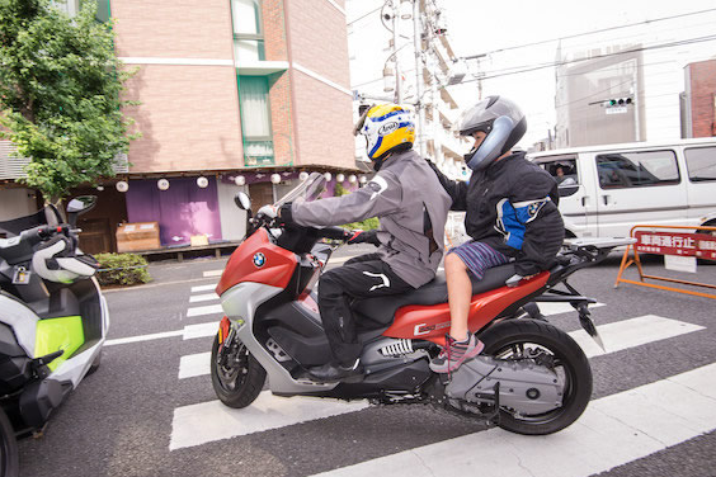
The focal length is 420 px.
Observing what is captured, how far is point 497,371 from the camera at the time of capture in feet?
7.86

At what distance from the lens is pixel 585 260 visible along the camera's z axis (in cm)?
251

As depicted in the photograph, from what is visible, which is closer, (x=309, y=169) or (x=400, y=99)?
(x=400, y=99)

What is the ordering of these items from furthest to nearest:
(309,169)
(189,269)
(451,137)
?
(451,137) > (309,169) > (189,269)

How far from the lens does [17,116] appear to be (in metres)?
9.60

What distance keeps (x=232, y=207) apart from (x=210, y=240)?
1.56m

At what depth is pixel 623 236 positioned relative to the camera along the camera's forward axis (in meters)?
7.56

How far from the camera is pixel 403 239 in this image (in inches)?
99.5

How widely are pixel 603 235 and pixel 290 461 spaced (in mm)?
7029

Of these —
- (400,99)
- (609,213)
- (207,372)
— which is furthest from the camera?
(400,99)

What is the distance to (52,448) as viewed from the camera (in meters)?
2.64

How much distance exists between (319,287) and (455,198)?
122cm

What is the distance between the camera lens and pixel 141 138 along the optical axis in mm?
14018

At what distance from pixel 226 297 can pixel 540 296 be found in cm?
201

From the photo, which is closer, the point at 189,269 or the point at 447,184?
the point at 447,184

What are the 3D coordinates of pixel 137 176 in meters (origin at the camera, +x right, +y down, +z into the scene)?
(-7.70, -2.15, 14.16)

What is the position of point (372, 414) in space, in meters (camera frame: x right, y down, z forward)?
(0.10, 1.24, 2.95)

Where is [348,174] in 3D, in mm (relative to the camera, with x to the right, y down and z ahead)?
(-496, -3114, 20216)

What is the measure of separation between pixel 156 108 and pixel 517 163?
14.8 metres

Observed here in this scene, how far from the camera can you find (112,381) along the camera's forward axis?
145 inches

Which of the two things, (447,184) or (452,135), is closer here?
(447,184)

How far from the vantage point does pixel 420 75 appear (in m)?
14.3

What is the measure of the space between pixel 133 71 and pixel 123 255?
20.1 ft
